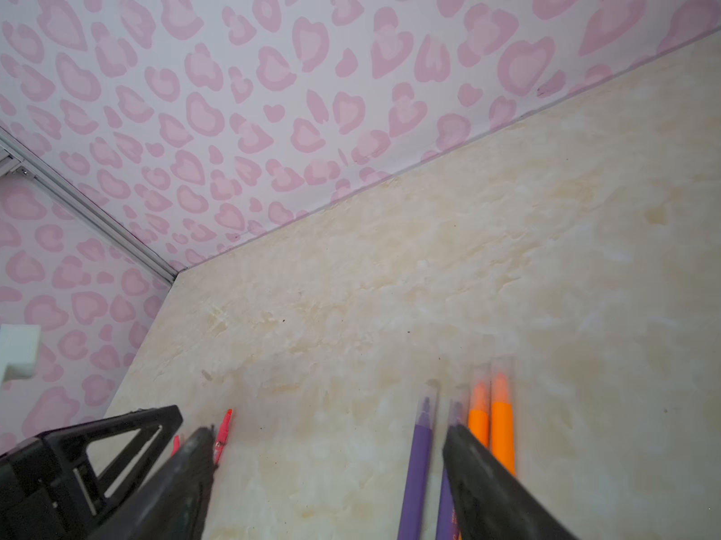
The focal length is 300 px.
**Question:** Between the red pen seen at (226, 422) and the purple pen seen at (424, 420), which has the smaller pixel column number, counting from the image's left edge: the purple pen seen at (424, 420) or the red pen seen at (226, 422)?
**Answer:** the red pen

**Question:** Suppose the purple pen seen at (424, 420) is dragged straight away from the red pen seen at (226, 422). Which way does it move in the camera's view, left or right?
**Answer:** right

